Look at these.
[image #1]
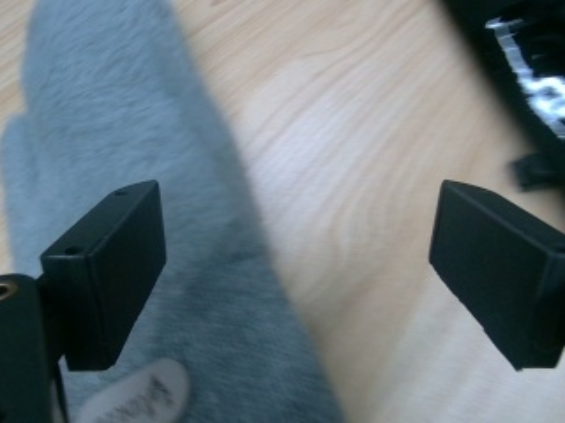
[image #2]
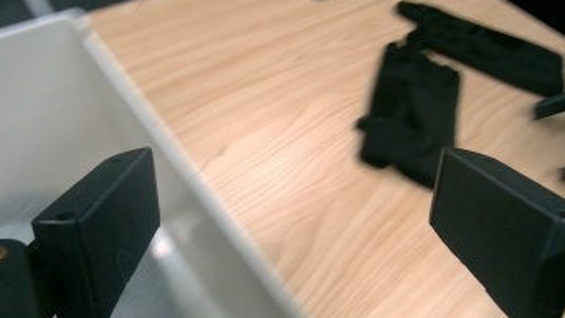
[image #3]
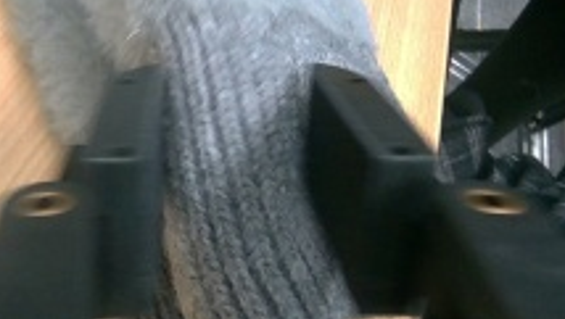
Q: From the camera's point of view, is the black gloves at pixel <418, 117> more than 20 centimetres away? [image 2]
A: Yes
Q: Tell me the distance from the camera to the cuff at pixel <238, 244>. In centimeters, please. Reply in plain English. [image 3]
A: The cuff at pixel <238, 244> sits about 10.5 centimetres away.
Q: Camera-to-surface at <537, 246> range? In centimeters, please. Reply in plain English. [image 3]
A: Roughly 7.3 centimetres.
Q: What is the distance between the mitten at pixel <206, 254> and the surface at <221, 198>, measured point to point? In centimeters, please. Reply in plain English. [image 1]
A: About 2.5 centimetres, straight-line.
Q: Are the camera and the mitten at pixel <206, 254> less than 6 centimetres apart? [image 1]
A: No
